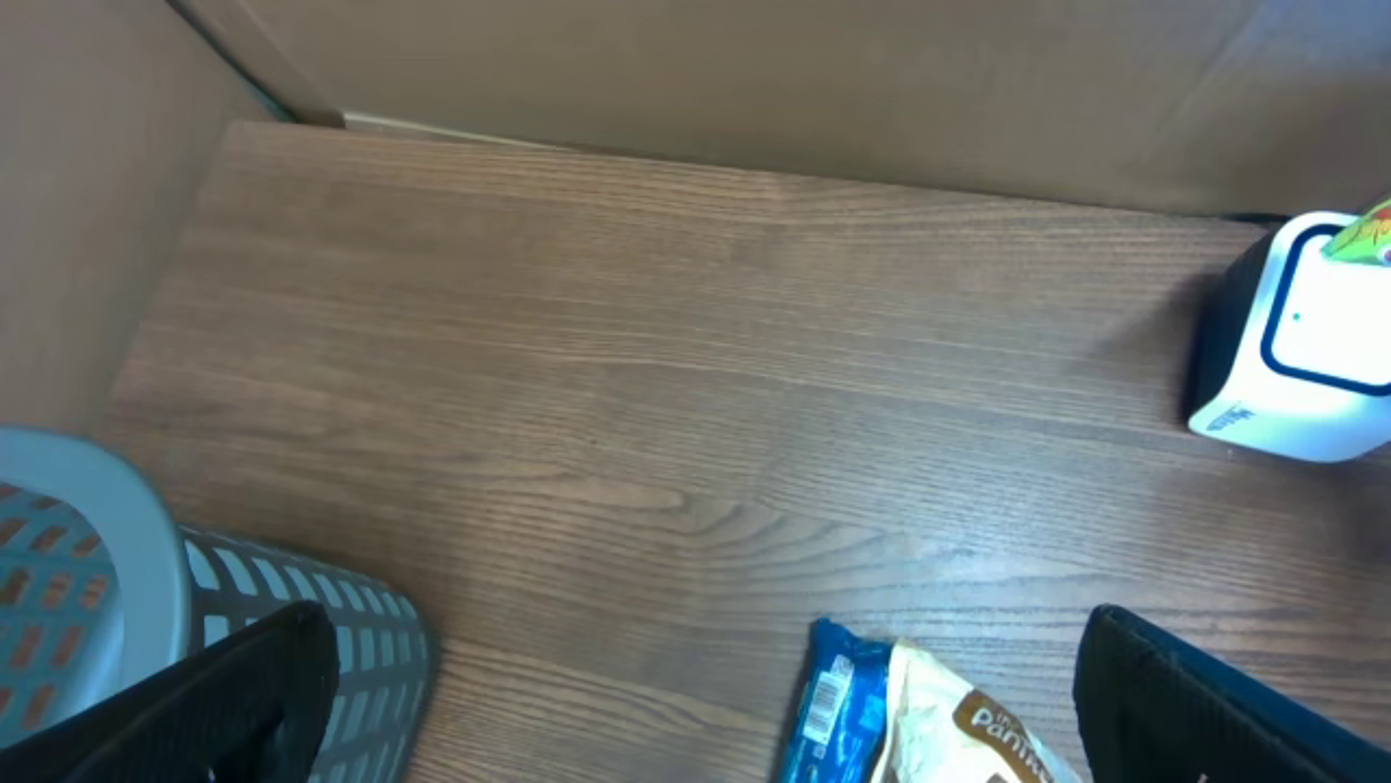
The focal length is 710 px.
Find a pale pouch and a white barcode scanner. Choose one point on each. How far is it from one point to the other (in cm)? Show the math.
Pale pouch: pixel (959, 740), depth ≈ 38.5 cm
White barcode scanner: pixel (1287, 399), depth ≈ 38.9 cm
Gap across the image ≈ 26.3 cm
Depth gap = 38.9 − 38.5 = 0.4 cm
Straight-line distance = √(gap across the image² + depth gap²) = √(26.3² + 0.4²) = 26.3 cm
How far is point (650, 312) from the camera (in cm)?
52.3
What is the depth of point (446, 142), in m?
0.595
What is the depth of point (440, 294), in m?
0.551
